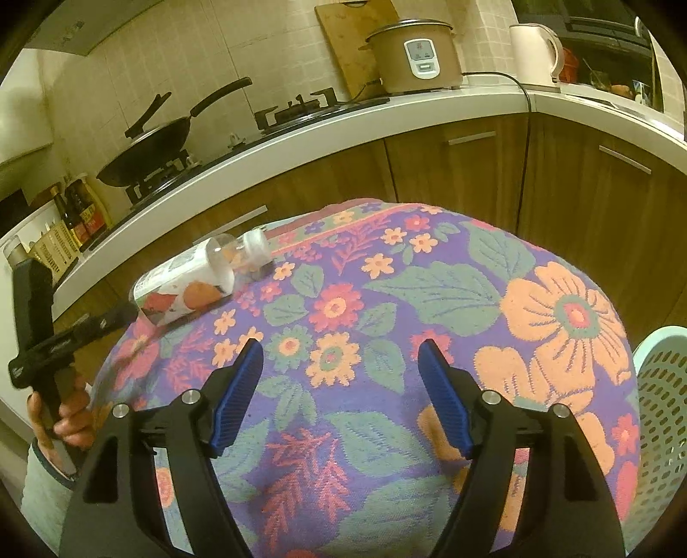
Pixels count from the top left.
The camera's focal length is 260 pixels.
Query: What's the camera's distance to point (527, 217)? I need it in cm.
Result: roughly 61.6 centimetres
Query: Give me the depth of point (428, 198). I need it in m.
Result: roughly 0.501 metres
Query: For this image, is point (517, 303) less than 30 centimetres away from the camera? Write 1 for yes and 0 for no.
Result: 1
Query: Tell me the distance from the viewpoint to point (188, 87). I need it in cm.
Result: roughly 62.0 centimetres
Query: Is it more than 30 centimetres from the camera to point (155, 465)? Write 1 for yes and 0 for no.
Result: 0
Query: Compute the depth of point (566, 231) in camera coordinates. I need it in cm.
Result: roughly 52.0 centimetres
